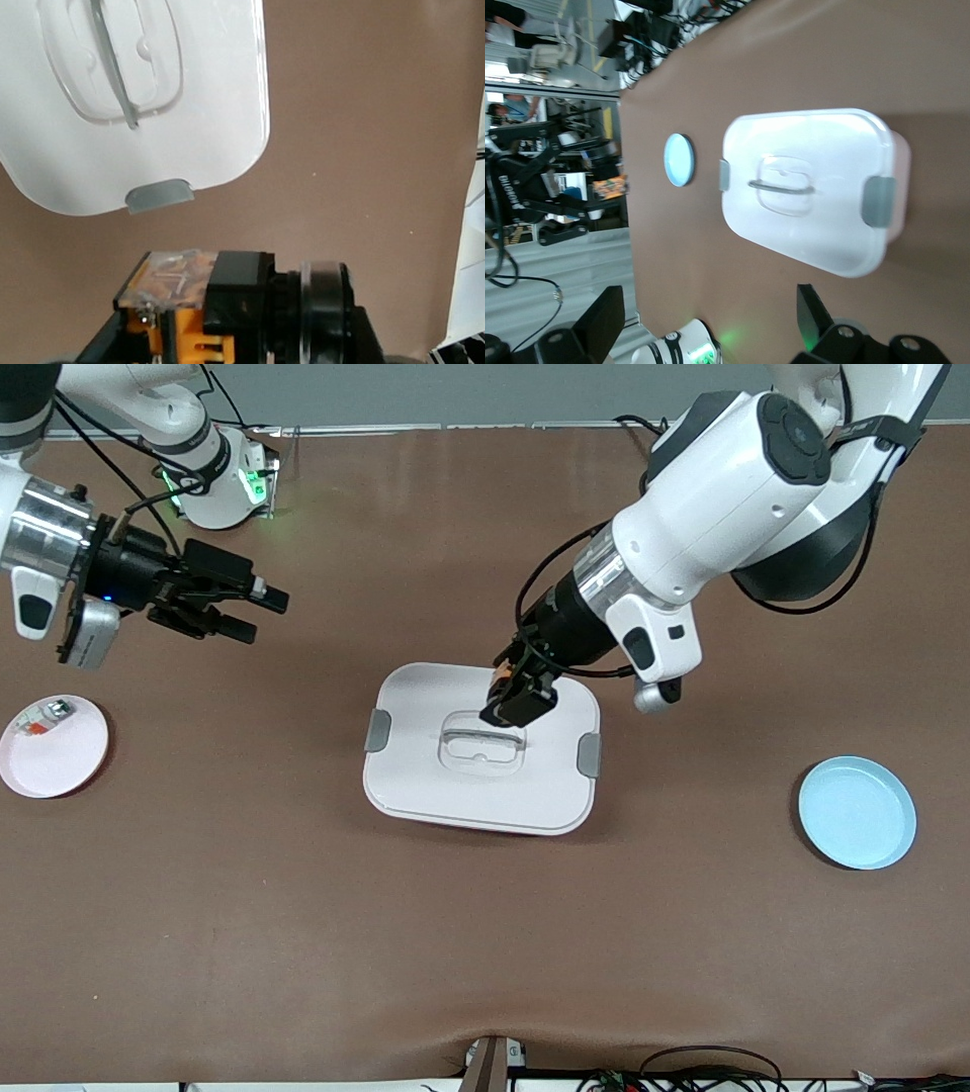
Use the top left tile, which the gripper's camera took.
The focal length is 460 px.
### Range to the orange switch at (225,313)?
126mm

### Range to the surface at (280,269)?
845mm

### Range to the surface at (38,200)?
431mm

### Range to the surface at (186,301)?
130mm

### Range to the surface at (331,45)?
568mm

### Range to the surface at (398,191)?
783mm

